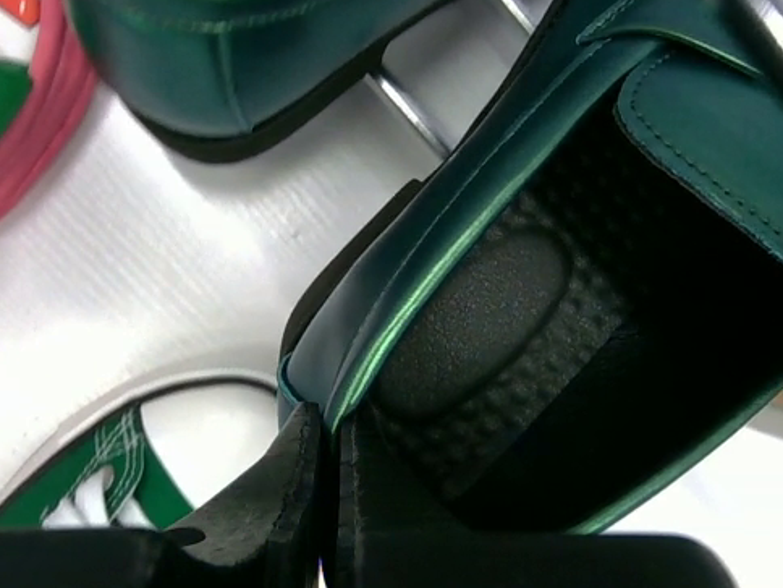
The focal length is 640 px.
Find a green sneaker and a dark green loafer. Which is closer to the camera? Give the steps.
Green sneaker: at (170, 438), depth ≈ 23.5 cm
Dark green loafer: at (562, 316), depth ≈ 19.3 cm
Comparison: 19.3 < 23.5
Closer to the camera: dark green loafer
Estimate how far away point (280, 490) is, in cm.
9.1
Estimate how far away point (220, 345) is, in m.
0.271
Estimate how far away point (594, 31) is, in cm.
13.5
